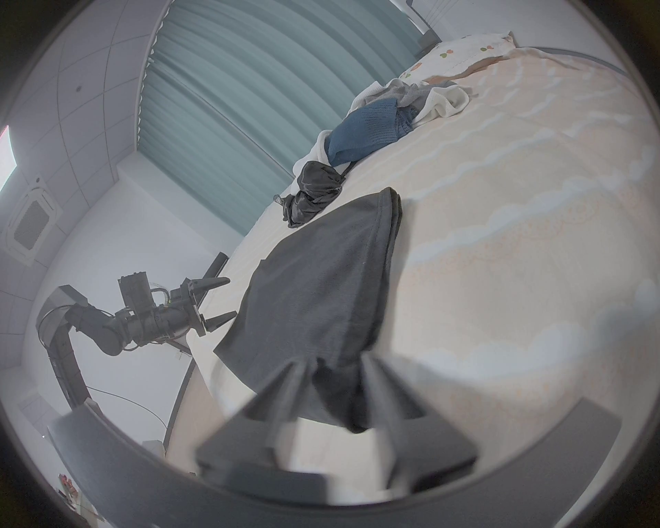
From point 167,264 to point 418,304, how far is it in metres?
3.351

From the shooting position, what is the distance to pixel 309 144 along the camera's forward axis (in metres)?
1.457

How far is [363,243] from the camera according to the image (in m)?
0.160

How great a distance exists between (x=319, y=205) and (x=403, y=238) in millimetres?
232

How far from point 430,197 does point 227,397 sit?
34.2cm

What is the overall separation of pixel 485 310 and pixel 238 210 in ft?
9.295

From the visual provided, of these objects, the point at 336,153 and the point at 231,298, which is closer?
the point at 336,153

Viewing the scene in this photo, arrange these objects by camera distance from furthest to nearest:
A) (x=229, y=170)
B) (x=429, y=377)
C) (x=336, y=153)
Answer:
(x=229, y=170)
(x=336, y=153)
(x=429, y=377)

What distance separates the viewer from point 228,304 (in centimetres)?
49.3

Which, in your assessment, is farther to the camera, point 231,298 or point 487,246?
point 231,298

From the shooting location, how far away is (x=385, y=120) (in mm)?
279

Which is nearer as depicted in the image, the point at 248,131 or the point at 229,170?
the point at 248,131

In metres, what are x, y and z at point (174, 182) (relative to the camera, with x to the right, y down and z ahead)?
(-2.493, -1.323, 2.141)

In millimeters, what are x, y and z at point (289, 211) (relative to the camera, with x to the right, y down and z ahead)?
(-95, -128, 415)

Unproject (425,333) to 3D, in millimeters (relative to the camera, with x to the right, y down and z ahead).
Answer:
(52, 38, 87)

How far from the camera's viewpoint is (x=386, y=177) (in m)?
0.234

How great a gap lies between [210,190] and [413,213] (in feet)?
9.521

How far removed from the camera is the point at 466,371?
6.1cm

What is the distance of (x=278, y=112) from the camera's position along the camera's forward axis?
1245 millimetres

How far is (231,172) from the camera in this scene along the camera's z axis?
6.111 ft

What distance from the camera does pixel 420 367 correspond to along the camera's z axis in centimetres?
7.8

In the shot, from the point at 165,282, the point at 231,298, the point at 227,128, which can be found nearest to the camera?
the point at 231,298

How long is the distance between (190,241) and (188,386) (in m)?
2.326
